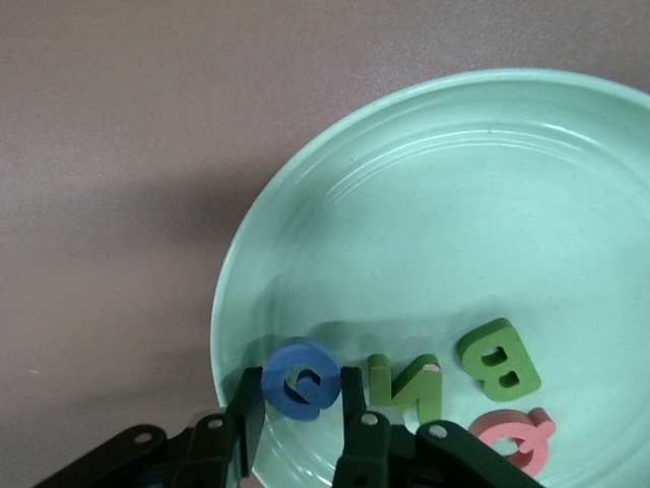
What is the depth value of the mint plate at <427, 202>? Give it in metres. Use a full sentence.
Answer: The range from the camera to the mint plate at <427, 202> is 0.148 metres.
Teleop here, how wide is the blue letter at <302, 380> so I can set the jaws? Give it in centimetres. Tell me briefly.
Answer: The width of the blue letter at <302, 380> is 3.0 centimetres.
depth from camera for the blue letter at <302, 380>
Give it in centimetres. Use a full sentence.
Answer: From the viewpoint of this photo, the blue letter at <302, 380> is 14.2 centimetres away.
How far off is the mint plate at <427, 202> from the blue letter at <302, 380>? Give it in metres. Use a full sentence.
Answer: The estimated distance from the mint plate at <427, 202> to the blue letter at <302, 380> is 0.080 metres.
